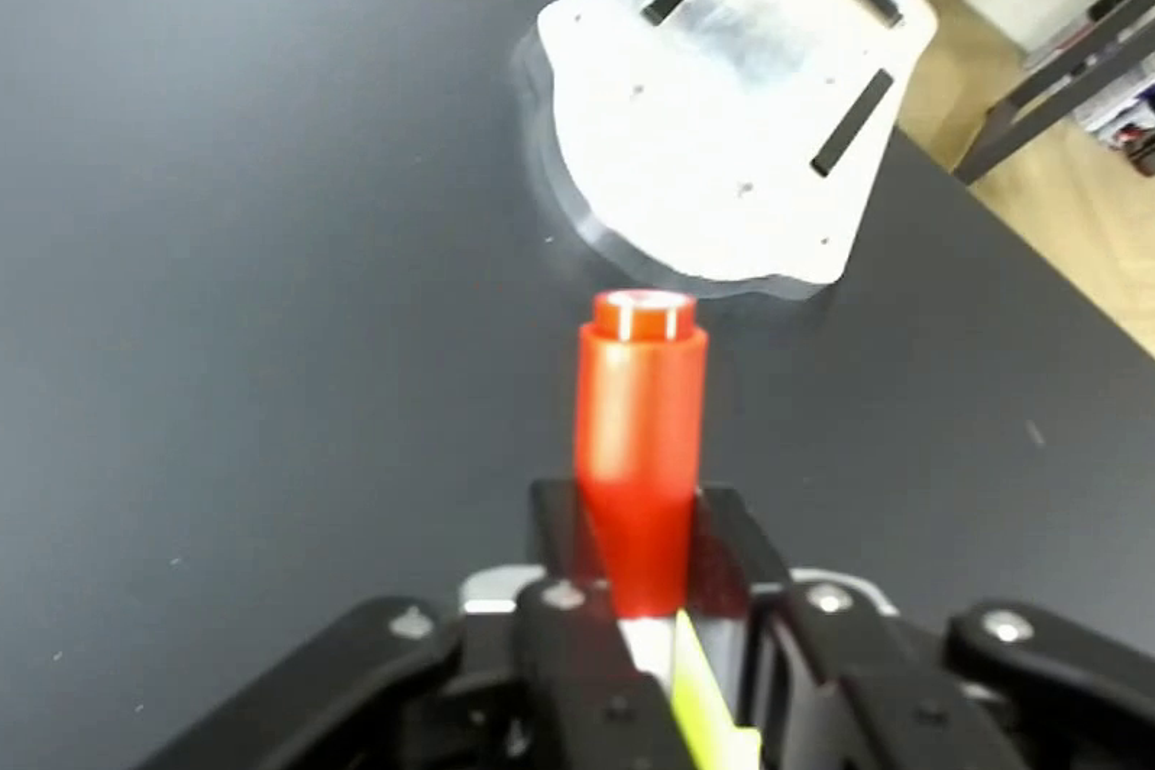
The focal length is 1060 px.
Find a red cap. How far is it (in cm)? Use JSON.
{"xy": [634, 313], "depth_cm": 15.6}
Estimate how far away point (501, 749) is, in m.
0.123
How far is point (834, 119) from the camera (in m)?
0.527
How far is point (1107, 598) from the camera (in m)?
0.507
